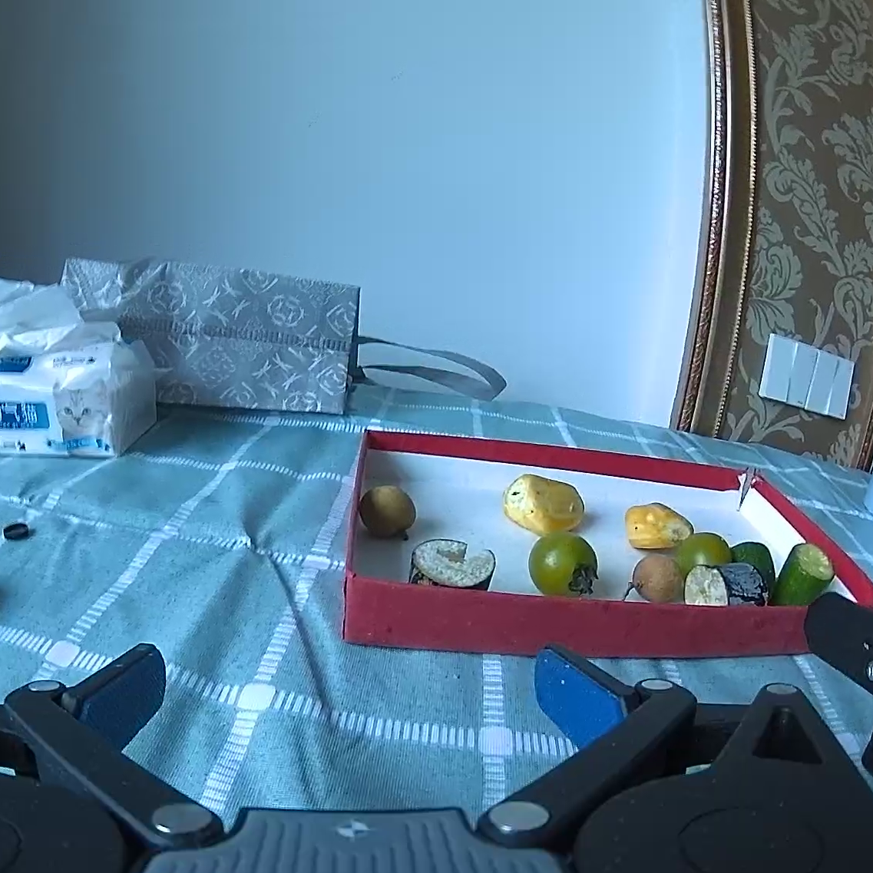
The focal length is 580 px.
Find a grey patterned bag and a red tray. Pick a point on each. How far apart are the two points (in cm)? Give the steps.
Grey patterned bag: pixel (236, 346), depth ~ 49.0 cm
Red tray: pixel (550, 626), depth ~ 22.5 cm
Difference across the image ~ 26.9 cm
Depth difference = 49.0 - 22.5 = 26.5 cm
Distance = sqrt(difference across the image**2 + depth difference**2) = sqrt(26.9**2 + 26.5**2) = 37.8 cm
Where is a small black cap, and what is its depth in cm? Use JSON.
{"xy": [17, 530], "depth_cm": 29.0}
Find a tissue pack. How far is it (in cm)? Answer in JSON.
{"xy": [59, 400], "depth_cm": 37.2}
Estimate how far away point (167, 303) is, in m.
0.477
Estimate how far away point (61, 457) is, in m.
0.395
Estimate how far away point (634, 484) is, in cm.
39.1
